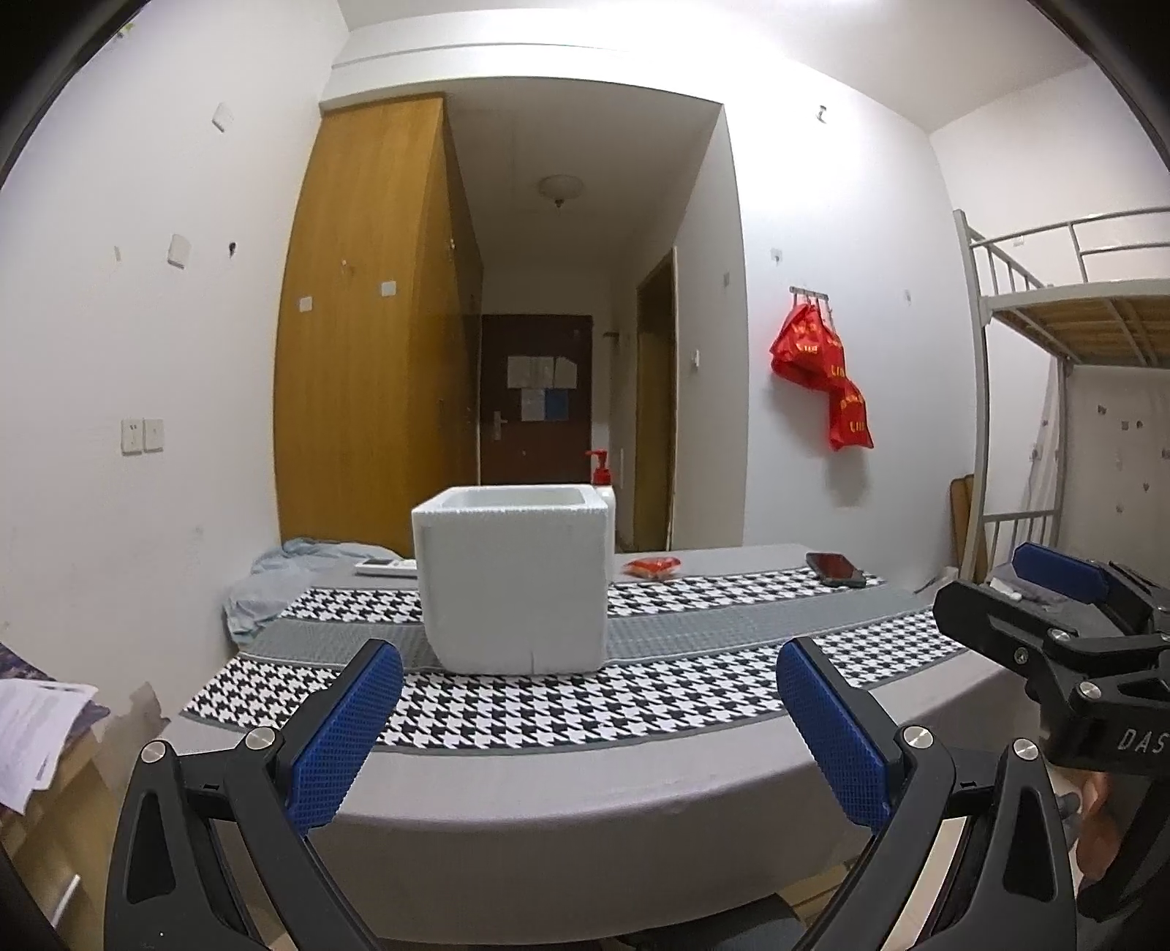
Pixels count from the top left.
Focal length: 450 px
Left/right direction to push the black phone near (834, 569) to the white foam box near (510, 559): left.
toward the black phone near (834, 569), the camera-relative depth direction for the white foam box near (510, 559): farther
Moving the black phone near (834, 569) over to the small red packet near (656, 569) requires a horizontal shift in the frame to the left.
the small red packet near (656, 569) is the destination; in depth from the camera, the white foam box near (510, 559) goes farther
